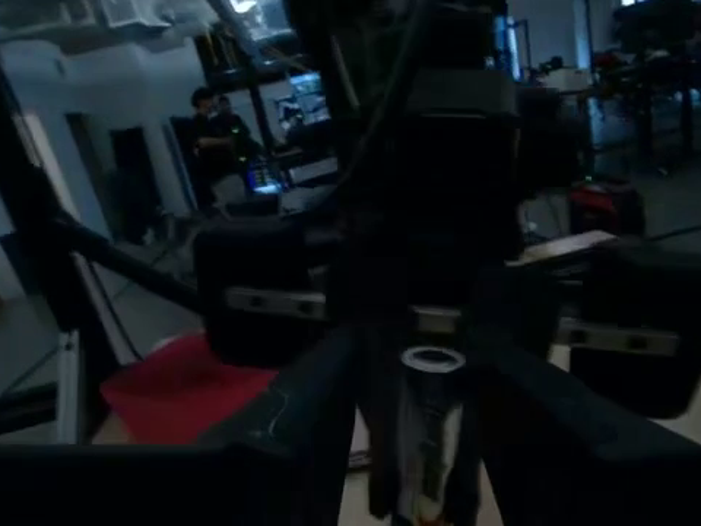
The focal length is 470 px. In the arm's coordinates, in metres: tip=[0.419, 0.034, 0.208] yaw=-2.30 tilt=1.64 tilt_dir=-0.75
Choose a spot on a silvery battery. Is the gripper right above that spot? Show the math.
Silvery battery: pixel (427, 399)
Spot straight below the gripper: (420, 394)
Gap right in the picture ≈ 0.001 m
Gap up in the picture ≈ -0.006 m
Picture right, in the arm's axes = (cos(yaw), sin(yaw)) = (cos(-2.30), sin(-2.30)) = (-0.666, -0.746)
Picture up, in the arm's axes = (-sin(yaw), cos(yaw)) = (0.746, -0.666)
Move = gap right × picture right + gap up × picture up = 0.001 × (-0.666, -0.746) + (-0.006) × (0.746, -0.666) = (-0.005, 0.003) m
New position = tip + move = (0.419, 0.034) + (-0.005, 0.003) = (0.414, 0.037) m
Length of the move = √((-0.005)² + 0.003²) = 0.006 m
Lined up (within 0.02 m)? 0.006 < 0.02, so yes
